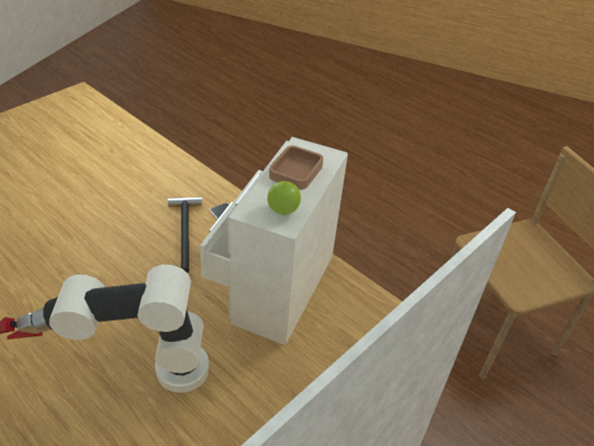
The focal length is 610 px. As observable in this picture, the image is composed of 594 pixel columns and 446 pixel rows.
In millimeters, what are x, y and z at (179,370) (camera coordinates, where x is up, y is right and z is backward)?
(-351, -280, -1441)

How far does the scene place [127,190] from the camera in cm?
204.6

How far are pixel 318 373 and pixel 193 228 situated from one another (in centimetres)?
65.0

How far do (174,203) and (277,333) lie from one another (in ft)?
2.058

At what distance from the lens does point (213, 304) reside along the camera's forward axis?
1704 mm

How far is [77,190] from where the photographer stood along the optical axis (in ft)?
6.655

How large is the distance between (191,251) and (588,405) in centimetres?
182.3

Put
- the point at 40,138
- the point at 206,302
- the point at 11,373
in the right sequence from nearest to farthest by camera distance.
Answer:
the point at 11,373 → the point at 206,302 → the point at 40,138

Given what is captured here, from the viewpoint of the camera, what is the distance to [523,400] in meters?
2.569

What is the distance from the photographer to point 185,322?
1380mm

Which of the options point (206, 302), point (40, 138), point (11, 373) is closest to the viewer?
point (11, 373)

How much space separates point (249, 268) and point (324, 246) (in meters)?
0.299

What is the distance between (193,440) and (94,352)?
0.367m

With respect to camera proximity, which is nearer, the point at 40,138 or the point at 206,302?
the point at 206,302

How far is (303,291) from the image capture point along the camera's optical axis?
162.9 centimetres

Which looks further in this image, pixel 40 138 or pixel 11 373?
pixel 40 138

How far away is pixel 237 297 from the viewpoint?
157.2cm

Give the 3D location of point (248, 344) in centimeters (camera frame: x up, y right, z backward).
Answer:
(-32.2, -12.9, -161.2)

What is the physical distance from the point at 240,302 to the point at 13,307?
0.638m

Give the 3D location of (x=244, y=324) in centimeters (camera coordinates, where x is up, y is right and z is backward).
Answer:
(-27.4, -14.1, -163.3)

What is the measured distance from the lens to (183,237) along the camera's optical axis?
185.9 cm

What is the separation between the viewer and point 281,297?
1.501 metres
